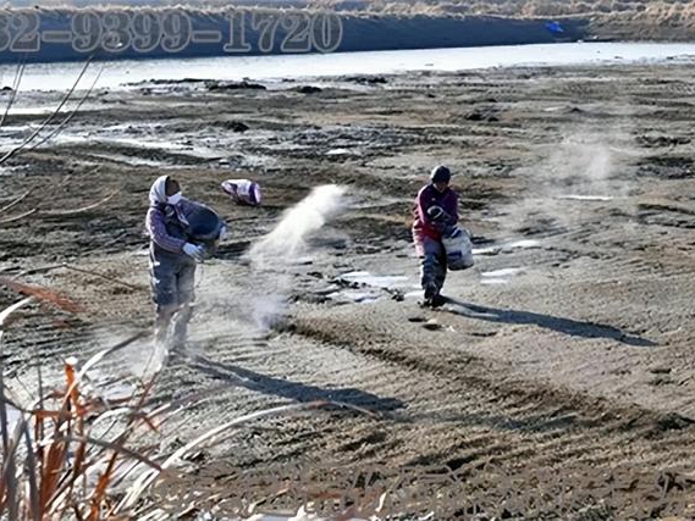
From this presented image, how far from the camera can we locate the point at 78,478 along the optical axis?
3.73m

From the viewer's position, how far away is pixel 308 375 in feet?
37.2

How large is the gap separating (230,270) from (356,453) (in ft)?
22.5

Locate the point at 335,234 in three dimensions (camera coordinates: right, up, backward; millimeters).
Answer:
(-155, 326, -17796)

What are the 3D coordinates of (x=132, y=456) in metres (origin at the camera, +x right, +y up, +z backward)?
(-0.46, -0.42, -2.98)

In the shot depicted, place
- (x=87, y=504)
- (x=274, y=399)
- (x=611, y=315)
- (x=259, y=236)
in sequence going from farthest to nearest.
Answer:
1. (x=259, y=236)
2. (x=611, y=315)
3. (x=274, y=399)
4. (x=87, y=504)

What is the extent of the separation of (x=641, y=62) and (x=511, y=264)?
37.8 m

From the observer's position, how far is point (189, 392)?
1058 centimetres

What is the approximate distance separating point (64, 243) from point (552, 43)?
54.9 m

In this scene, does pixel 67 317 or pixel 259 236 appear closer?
pixel 67 317

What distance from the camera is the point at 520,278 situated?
587 inches

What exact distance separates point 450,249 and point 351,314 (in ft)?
3.71

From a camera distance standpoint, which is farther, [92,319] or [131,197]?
[131,197]

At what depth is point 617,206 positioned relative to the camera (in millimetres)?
19391

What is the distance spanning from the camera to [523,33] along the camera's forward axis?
70.6m

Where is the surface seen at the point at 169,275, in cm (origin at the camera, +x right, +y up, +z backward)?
(-147, -12, -1150)

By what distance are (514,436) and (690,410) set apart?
4.70 ft

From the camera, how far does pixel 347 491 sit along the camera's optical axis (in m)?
7.32

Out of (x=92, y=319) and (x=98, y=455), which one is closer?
(x=98, y=455)

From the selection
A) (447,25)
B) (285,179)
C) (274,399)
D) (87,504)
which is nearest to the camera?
(87,504)

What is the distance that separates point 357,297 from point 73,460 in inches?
416

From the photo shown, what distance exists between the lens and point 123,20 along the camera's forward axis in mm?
55148

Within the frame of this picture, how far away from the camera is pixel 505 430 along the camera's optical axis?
31.5 feet
